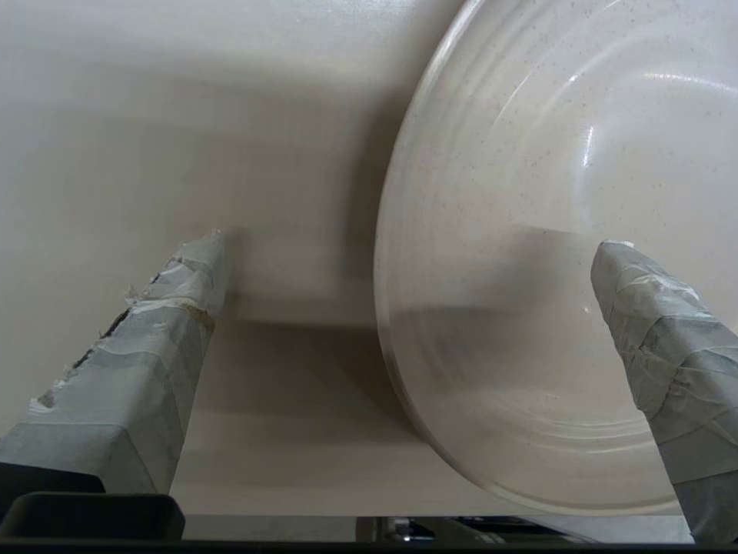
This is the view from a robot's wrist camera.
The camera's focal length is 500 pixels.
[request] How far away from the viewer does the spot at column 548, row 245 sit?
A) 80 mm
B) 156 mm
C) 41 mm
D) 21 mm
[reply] B
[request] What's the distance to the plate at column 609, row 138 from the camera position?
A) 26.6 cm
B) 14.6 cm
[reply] B
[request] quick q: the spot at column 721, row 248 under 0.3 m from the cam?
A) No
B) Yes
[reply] B
